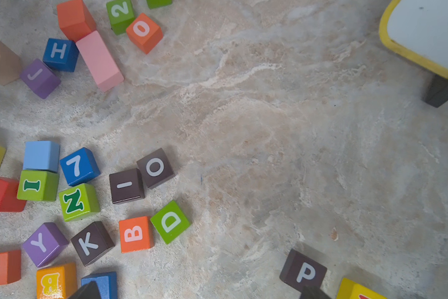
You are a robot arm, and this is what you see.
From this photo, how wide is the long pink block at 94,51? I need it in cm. roughly 3 centimeters
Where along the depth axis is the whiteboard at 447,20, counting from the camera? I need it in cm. roughly 18 centimeters
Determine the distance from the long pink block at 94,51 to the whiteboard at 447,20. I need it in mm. roughly 346 millimeters
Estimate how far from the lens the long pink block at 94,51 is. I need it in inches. roughly 10 inches
